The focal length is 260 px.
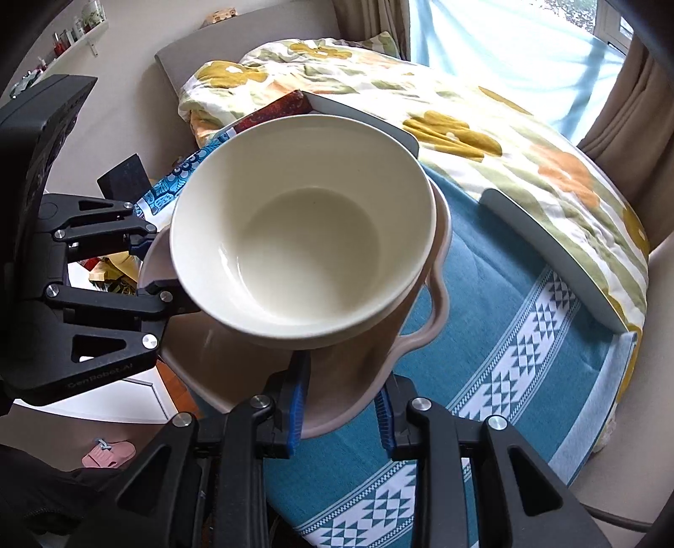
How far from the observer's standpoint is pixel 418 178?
0.330 ft

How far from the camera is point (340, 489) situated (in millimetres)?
170

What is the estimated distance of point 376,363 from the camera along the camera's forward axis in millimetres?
95

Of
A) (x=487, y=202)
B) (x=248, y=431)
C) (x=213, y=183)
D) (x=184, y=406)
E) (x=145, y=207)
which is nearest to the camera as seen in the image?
(x=248, y=431)

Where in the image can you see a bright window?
(506, 51)

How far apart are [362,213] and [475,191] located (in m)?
0.496

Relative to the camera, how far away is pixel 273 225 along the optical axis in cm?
14.3

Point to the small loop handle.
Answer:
[434, 304]

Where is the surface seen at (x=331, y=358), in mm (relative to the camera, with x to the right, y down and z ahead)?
(-3, 31, 112)

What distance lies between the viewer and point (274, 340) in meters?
0.082

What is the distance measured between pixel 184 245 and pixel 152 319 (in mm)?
38

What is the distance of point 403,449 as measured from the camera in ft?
0.211

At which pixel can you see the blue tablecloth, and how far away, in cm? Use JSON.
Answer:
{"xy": [506, 321], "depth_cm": 21.8}

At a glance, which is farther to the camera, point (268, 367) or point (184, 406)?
point (184, 406)

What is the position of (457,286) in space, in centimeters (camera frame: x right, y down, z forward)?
(12.0, -0.1, 23.8)

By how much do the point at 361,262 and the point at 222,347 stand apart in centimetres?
8.7

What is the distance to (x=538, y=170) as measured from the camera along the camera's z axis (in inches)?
20.71

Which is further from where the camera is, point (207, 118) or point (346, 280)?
point (207, 118)

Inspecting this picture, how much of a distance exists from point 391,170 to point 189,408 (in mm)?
1142

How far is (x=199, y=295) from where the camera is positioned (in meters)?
0.092
